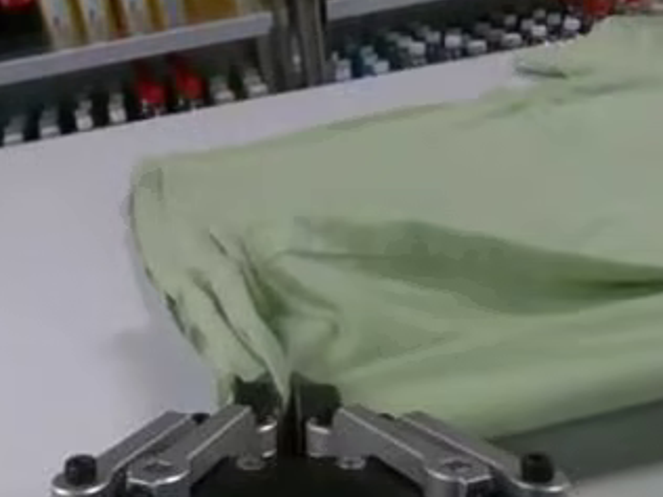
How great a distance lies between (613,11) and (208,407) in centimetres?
152.4

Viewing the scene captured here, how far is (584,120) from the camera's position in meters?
0.47

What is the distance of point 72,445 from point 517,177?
283 millimetres

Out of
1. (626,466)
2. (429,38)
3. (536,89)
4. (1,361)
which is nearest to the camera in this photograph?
(626,466)

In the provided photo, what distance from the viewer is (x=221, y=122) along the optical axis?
0.54 meters

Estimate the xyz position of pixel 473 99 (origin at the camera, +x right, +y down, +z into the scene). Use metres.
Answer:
(0.100, -0.108, 0.512)

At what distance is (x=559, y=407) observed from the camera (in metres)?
0.26

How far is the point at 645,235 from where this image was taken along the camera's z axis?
33.7 cm

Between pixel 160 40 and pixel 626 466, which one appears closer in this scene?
pixel 626 466

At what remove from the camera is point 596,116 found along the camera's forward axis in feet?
1.56

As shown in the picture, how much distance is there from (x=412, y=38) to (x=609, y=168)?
45.42 inches

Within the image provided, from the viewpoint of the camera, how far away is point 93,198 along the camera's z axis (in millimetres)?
435

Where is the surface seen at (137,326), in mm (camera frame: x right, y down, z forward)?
(-89, 35, 308)

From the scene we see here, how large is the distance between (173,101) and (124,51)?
0.17m

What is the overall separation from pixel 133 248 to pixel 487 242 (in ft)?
0.61

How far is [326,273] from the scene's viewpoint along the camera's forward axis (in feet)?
1.04

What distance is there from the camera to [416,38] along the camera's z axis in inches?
61.33

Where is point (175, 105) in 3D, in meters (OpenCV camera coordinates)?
(-0.326, -0.296, 1.400)

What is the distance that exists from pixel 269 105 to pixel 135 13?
82.5 cm

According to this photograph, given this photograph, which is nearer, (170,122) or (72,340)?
(72,340)

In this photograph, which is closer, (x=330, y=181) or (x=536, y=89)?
(x=330, y=181)

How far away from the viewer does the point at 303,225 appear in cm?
34.5

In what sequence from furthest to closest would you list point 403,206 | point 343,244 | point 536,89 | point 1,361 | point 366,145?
1. point 536,89
2. point 366,145
3. point 403,206
4. point 343,244
5. point 1,361
